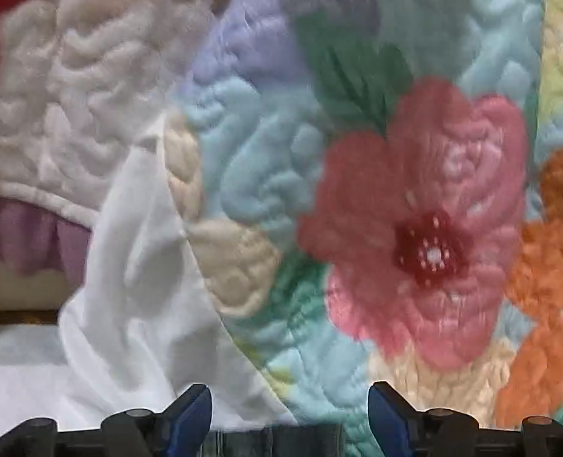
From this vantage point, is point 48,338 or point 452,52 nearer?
point 452,52

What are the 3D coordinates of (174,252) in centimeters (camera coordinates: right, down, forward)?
(-5.2, 1.1, 21.6)

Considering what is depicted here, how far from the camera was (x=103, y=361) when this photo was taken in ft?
0.753

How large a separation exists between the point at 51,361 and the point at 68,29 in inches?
7.72

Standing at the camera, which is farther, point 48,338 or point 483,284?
point 48,338

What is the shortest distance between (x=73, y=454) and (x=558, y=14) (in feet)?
0.999

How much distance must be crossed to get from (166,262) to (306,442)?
11.1 centimetres

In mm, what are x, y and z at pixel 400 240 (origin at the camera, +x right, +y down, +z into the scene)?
(62, 5, 230)

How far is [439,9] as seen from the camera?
0.180 meters

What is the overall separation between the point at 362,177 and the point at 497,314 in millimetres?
115

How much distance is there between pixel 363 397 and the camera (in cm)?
21.9

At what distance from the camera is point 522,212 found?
0.690 ft

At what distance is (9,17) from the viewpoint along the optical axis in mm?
178

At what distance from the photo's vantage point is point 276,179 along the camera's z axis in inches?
7.67

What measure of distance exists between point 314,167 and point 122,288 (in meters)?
0.117

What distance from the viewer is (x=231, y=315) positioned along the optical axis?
0.220 m

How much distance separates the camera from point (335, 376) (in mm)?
226

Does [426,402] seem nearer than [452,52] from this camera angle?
No

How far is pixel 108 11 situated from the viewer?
0.191 metres

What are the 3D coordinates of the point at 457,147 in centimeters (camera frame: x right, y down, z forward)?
(8.3, -4.0, 20.3)

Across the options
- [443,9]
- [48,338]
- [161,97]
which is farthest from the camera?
[48,338]

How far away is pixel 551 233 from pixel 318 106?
0.171 meters

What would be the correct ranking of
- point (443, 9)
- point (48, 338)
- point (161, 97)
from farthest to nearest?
point (48, 338), point (161, 97), point (443, 9)
